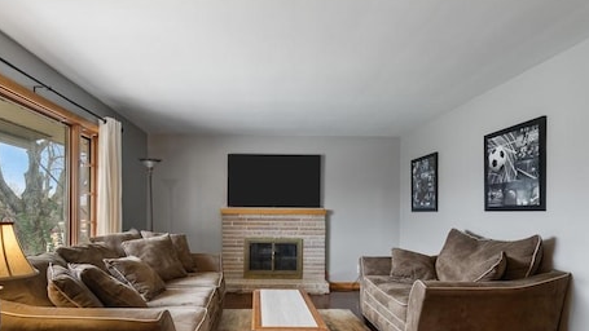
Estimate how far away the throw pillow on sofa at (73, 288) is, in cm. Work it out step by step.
Opposite edges: (50, 264), (93, 308)
Physical size ≈ 31.6 cm
Apparent size = √((93 − 50)² + (308 − 264)²) = 62 px
Focal length ≈ 370 px
Distance from the camera = focal length × physical size / apparent size = 370 × 31.6 / 62 = 188.6 cm
